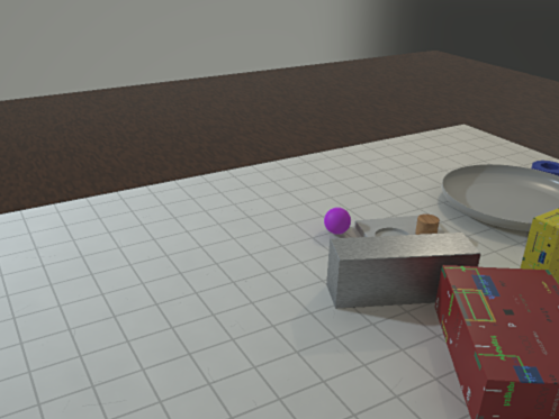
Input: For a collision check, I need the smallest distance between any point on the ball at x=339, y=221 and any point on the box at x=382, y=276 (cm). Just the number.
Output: 11.6
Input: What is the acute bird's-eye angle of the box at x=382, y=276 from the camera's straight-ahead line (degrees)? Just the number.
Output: 82
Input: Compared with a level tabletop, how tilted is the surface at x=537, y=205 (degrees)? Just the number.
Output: 0
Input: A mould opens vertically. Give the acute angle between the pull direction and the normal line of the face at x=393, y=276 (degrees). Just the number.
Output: 90
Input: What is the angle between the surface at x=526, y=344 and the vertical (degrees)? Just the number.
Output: 90
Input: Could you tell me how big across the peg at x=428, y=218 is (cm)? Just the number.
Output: 3.0
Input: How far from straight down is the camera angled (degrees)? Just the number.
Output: 64
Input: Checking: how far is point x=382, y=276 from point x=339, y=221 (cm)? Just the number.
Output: 17.0
